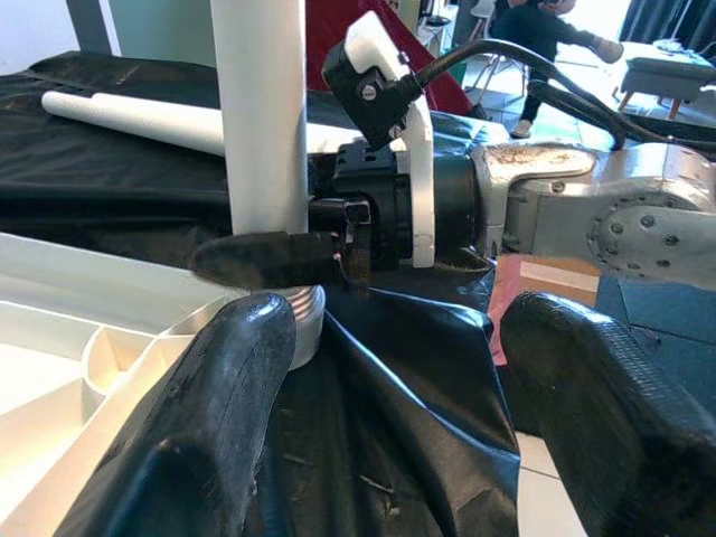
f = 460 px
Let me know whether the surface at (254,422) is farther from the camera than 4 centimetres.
yes
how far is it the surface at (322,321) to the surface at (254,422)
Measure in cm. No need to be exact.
~17 centimetres
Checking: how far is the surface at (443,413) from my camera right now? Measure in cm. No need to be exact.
~22 centimetres
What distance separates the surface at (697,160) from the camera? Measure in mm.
~197 millimetres
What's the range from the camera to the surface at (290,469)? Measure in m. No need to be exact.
~0.20 metres
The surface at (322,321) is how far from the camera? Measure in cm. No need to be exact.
~25 centimetres
